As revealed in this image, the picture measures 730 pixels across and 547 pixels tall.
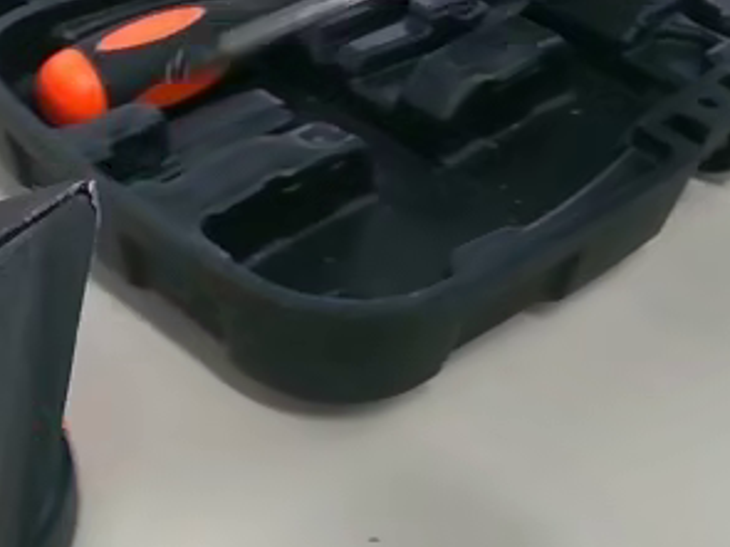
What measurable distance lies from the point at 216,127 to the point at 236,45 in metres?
0.031

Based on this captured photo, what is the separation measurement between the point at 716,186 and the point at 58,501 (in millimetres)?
171

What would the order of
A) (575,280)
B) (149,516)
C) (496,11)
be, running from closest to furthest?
(149,516) → (575,280) → (496,11)

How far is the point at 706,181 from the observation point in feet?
0.805

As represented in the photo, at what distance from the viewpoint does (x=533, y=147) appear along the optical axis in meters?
0.231

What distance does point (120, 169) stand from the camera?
0.200 meters

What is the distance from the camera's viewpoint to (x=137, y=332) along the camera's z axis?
0.193 metres

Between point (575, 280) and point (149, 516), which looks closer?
point (149, 516)

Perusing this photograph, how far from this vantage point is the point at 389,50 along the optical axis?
9.64 inches

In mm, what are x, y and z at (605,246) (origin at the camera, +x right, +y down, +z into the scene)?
(48, -6, 197)

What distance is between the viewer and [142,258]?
182 mm

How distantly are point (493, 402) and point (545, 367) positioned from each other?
0.048 feet

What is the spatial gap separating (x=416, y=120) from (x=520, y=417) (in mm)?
80

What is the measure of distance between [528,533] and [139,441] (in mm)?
67

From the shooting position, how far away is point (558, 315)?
0.671 ft

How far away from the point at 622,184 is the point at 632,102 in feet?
0.192

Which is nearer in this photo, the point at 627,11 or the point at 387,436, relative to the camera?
the point at 387,436

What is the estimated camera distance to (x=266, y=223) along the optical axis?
0.196 meters

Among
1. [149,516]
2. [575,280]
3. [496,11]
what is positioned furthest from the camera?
[496,11]

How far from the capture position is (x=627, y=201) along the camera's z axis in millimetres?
194

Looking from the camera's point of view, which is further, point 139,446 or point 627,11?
point 627,11

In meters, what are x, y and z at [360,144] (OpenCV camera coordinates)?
(-0.001, -0.028, 0.211)

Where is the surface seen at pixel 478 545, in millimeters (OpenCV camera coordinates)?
(18, 43, 161)
